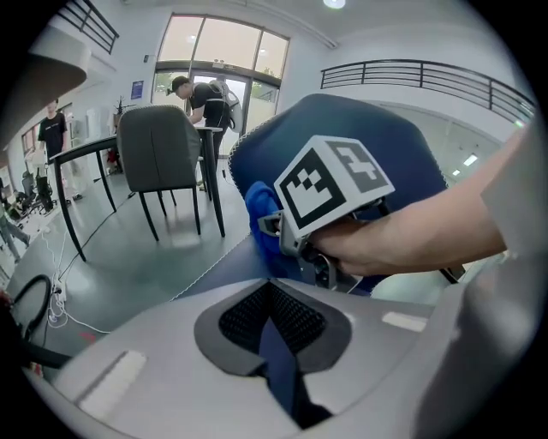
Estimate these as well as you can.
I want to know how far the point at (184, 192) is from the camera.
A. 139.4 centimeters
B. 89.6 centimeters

A. 139.4 centimeters

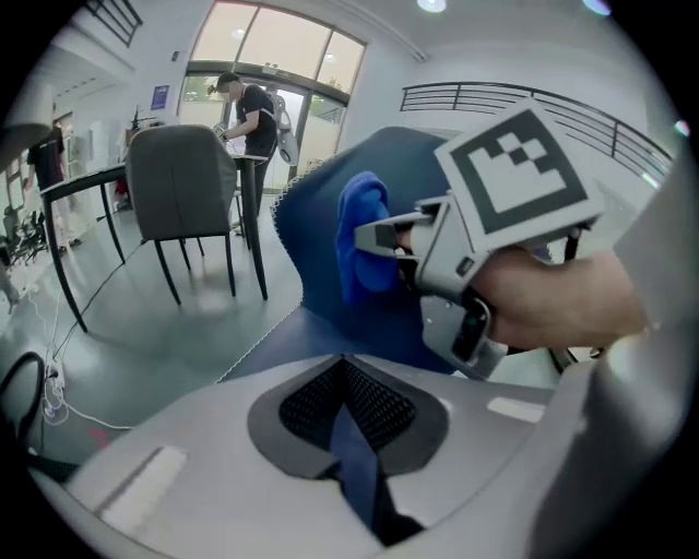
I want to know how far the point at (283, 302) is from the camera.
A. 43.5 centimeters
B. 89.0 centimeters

B. 89.0 centimeters

